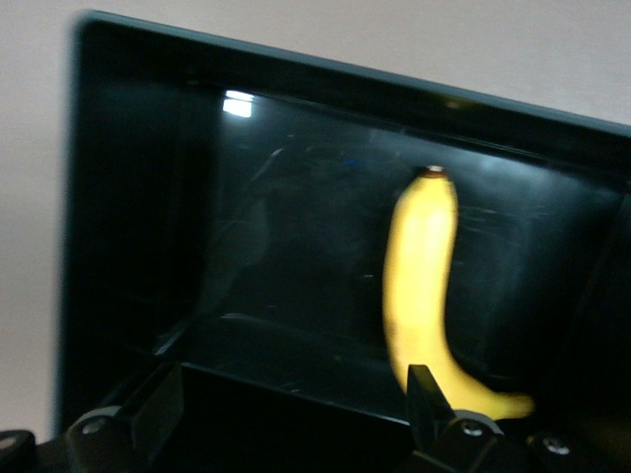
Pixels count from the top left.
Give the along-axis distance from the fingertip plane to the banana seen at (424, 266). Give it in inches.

3 inches

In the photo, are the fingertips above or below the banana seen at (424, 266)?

below

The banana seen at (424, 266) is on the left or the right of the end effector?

right

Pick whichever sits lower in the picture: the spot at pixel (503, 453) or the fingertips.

the spot at pixel (503, 453)

